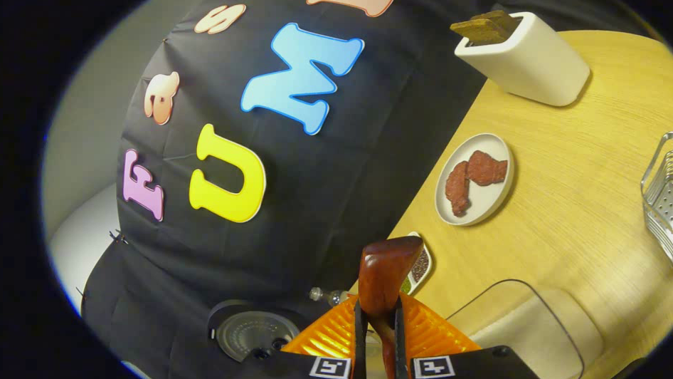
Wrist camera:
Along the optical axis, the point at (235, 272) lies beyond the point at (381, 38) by 26.8 centimeters.
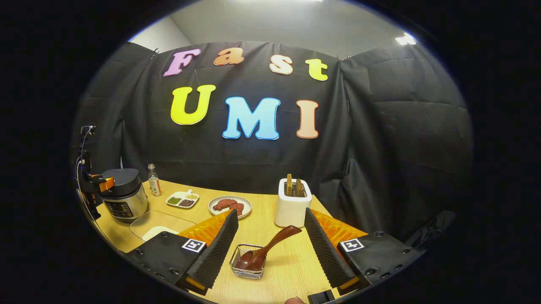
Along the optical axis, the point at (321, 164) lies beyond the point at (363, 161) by 22.9 centimeters.
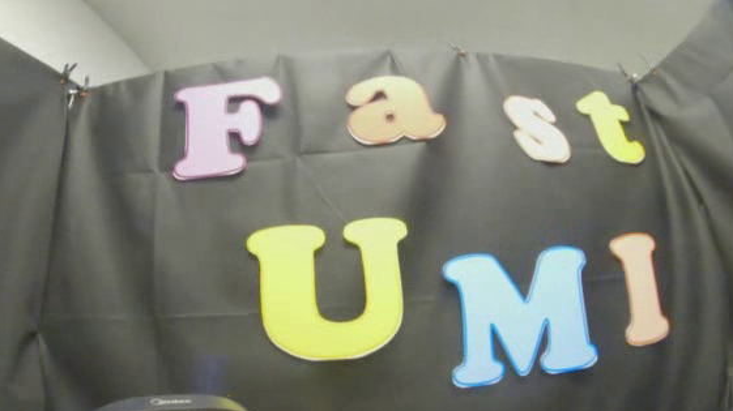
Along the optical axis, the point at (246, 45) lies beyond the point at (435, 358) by 197.6 centimeters.
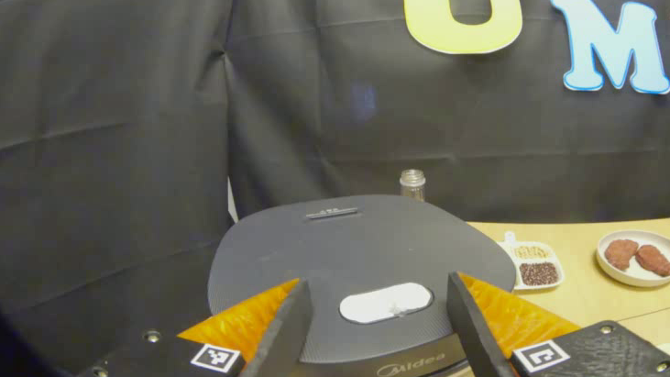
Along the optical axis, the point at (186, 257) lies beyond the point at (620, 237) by 39.1 centimeters.
